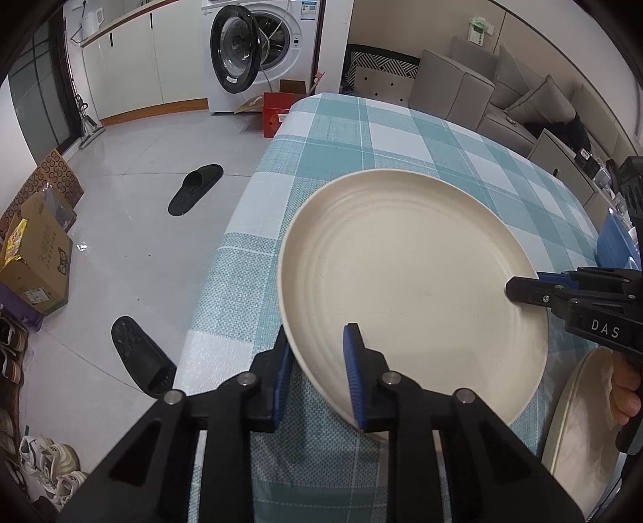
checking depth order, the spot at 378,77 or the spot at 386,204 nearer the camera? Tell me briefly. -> That would be the spot at 386,204.
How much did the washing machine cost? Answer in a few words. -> Can't tell from the photo.
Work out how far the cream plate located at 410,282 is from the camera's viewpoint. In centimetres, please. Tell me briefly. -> The camera is 15.3 centimeters from the cream plate located at 410,282.
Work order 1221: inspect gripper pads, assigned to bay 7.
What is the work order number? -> The work order number is 1221.
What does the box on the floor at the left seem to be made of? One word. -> Cardboard
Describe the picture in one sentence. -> Black gripper jaws are in front of a cream plate on a checked tablecloth, with another gripper at the right, slippers on the floor and a washing machine and sofa in the background.
